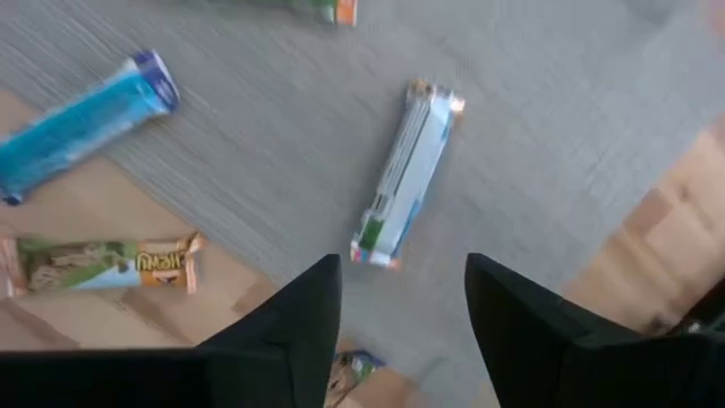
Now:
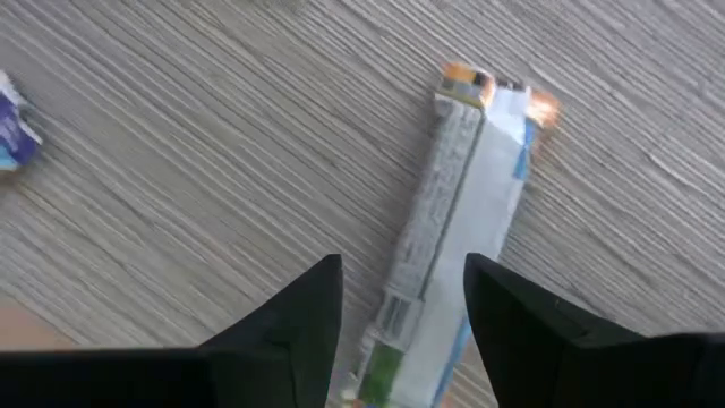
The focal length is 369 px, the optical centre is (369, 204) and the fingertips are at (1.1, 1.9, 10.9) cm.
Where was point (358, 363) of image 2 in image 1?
[360, 228]
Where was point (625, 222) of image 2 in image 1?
[491, 164]
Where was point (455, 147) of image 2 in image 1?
[415, 123]
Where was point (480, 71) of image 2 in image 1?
[429, 86]
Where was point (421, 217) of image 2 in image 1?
[397, 156]
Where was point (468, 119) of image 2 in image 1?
[422, 109]
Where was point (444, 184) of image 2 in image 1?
[408, 141]
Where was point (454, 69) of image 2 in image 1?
[417, 82]
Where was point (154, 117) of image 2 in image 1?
[252, 93]
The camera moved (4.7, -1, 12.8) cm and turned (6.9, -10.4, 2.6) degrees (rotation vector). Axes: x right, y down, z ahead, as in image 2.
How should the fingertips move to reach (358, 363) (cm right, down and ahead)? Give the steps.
Same point in image 1: (360, 228)
Lens distortion: small
With the camera's turn undone = (360, 228) rotated by (-6.9, 10.4, -2.6) degrees = (430, 273)
Shift in y = 273 − 363 = -90 px
Pixels from centre = 273 − 204 = 69 px
Depth = (focal length × move down − pixels from centre × move ahead) / shift = (369 × (-1) − 69 × 12.8) / (-90) = (-369 − 883.2) / (-90) = -1252.2 / (-90) = 13.9 cm
Right of the camera = (x − centre x) × depth / focal length = (358 − 369) × 13.9 / 369 = -0.4 cm
Down from the camera = (y − centre y) × depth / focal length = (363 − 204) × 13.9 / 369 = 6.0 cm
From the fingertips = (right, down, depth) − fingertips = (-0.4, 6.0, 13.9) − (1.1, 1.9, 10.9) = (-1.5, 4.1, 3.0) cm
Would closing now pinch that exact spot? no
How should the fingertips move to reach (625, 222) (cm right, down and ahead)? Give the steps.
Same point in image 1: (491, 164)
Lens distortion: too large to triangulate
Estimated depth ≈ 13.6 cm
Right of the camera ≈ 9.6 cm
Down from the camera ≈ 0.7 cm
From the fingertips = (right, down, depth) − fingertips = (9.6, 0.7, 13.6) − (1.1, 1.9, 10.9) = (8.5, -1.2, 2.7) cm
Would closing now pinch that exact spot? no
